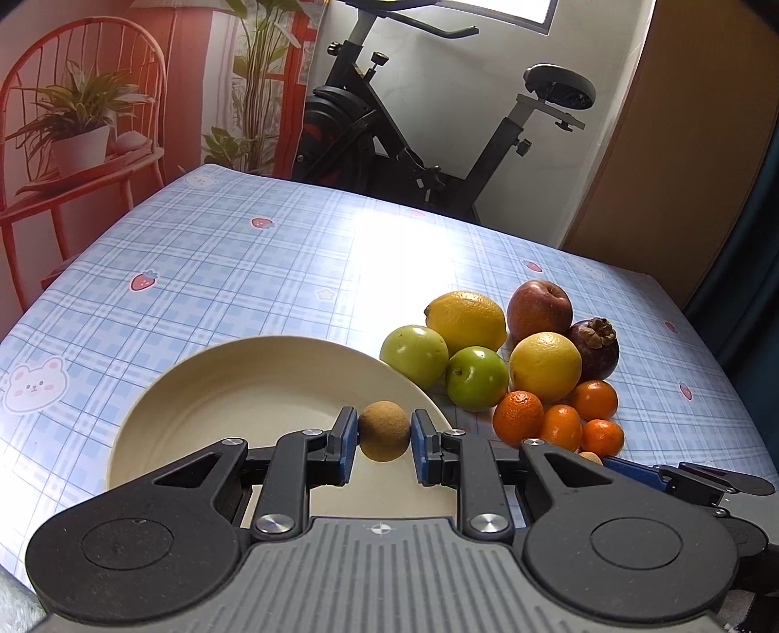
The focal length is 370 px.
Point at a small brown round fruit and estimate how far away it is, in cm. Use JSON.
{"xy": [382, 422], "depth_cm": 13.8}
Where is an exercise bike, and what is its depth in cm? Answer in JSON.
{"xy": [344, 113], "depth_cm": 102.6}
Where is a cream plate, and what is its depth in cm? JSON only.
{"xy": [258, 390], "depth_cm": 22.4}
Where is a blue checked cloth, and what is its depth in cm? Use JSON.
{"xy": [225, 255], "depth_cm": 33.1}
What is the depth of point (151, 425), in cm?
17.2
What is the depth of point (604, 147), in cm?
54.1
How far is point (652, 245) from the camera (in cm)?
56.4
